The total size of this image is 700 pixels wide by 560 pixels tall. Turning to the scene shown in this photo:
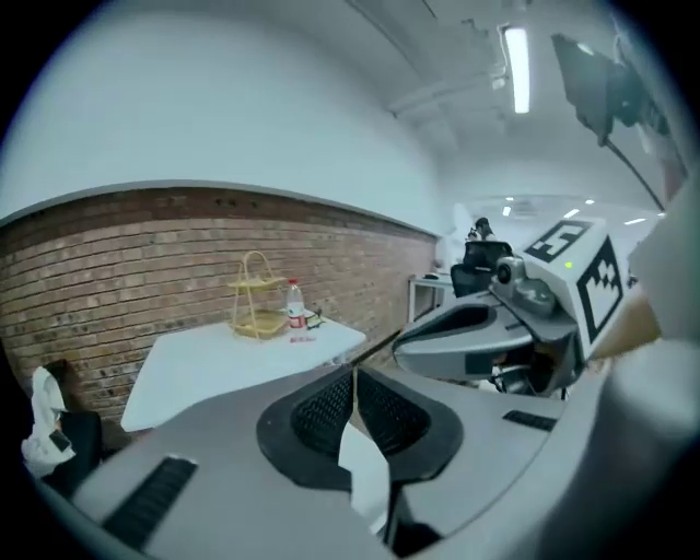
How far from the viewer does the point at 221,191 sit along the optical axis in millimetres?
641

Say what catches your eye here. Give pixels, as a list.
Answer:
- white seat (368, 477)

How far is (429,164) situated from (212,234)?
2910mm

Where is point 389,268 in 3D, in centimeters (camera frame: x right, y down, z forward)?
(40.2, -16.3, 177.4)

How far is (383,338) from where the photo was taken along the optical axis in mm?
1830

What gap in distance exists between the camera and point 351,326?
4.666 ft

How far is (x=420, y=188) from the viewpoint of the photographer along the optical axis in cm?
192.1

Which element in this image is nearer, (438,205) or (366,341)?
(366,341)

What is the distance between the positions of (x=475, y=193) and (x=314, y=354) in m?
3.334

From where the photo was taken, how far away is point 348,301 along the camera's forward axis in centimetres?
136.7

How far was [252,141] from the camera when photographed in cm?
58.9

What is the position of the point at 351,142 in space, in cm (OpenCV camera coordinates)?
(-1.1, -106.8, 103.2)

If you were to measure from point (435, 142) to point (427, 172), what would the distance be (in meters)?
1.049

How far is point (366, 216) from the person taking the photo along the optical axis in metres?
1.424

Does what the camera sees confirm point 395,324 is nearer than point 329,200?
No

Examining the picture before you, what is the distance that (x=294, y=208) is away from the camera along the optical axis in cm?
94.9

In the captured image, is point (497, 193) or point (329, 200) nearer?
point (329, 200)

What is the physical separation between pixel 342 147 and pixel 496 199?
2756 mm
